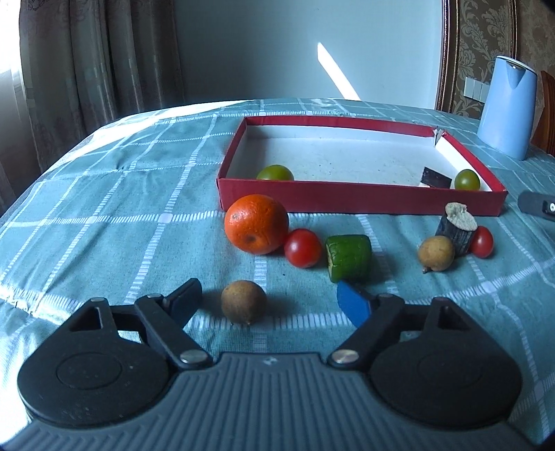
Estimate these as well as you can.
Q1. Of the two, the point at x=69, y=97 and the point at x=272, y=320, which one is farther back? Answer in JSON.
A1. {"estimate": "point at x=69, y=97"}

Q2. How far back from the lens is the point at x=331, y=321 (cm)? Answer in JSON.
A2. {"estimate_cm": 14.2}

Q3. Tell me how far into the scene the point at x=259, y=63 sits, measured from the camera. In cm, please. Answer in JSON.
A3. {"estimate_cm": 103.3}

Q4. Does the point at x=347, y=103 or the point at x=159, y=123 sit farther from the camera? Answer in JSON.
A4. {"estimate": "point at x=347, y=103"}

